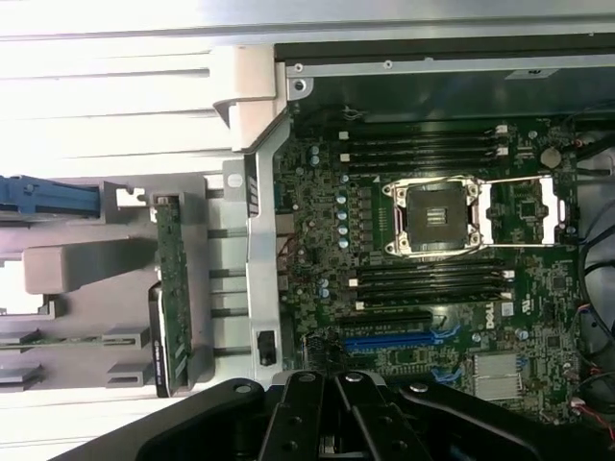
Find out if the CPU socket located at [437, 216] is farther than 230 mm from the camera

Yes

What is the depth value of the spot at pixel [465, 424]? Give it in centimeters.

9 cm

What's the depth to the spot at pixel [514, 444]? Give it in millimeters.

80 mm

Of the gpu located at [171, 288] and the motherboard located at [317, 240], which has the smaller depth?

The gpu

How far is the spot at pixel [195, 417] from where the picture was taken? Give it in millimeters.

87 mm

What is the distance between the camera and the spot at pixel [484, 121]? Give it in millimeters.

356 mm

